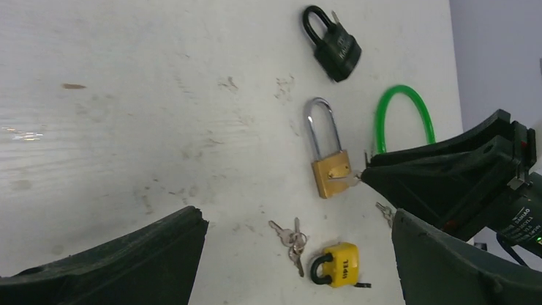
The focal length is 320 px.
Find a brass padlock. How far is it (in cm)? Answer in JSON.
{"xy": [330, 166], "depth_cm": 37.5}
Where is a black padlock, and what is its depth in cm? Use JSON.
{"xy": [336, 50], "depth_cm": 37.3}
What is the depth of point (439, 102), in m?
0.631
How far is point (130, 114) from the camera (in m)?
0.239
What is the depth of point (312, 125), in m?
0.373
